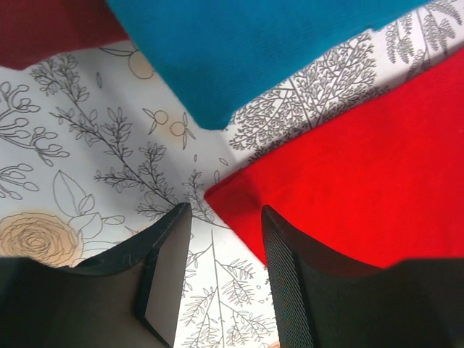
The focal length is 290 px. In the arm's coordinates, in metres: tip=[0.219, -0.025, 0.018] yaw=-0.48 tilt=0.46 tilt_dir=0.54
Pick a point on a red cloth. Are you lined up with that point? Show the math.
Red cloth: pixel (370, 183)
Going straight down, the gripper lands at: (222, 208)
Gap right in the picture ≈ 0.091 m
Gap up in the picture ≈ 0.003 m
Picture right, in the arm's axes = (cos(yaw), sin(yaw)) = (cos(-0.48), sin(-0.48)) = (0.887, -0.462)
Picture up, in the arm's axes = (-sin(yaw), cos(yaw)) = (0.462, 0.887)
Move = gap right × picture right + gap up × picture up = 0.091 × (0.887, -0.462) + 0.003 × (0.462, 0.887) = (0.082, -0.039) m
Goal = tip + move = (0.219, -0.025) + (0.082, -0.039) = (0.301, -0.064) m
Length of the move = √(0.082² + (-0.039)²) = 0.091 m
Lined up (within 0.02 m)? 0.091 ≥ 0.02, so no
